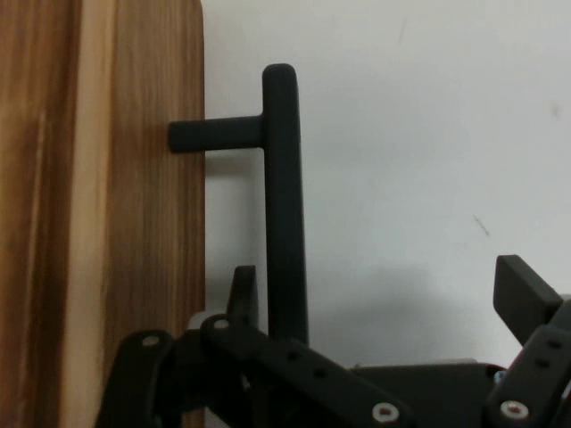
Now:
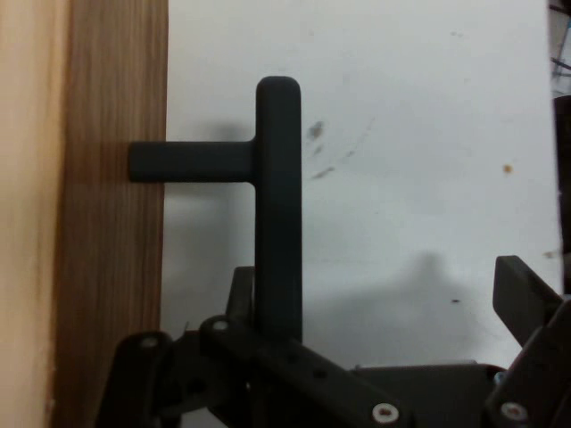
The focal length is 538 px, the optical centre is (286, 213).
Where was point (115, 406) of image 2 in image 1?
on the gripper
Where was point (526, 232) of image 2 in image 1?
out of view
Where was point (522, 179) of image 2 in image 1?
out of view
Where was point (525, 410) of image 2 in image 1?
on the gripper
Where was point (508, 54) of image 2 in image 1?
out of view
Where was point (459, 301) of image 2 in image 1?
out of view
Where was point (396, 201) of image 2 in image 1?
out of view
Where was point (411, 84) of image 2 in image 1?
out of view
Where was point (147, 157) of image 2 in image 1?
moved
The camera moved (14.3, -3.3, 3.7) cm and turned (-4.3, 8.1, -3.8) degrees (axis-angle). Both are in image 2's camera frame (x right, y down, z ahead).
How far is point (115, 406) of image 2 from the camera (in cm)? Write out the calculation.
Match in image 1: it moves with the camera, so can't triangulate
Depth by eye ≈ 10.4 cm
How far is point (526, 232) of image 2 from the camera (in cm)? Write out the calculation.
Match in image 1: out of view, so can't triangulate
Depth by eye ≈ 23.2 cm
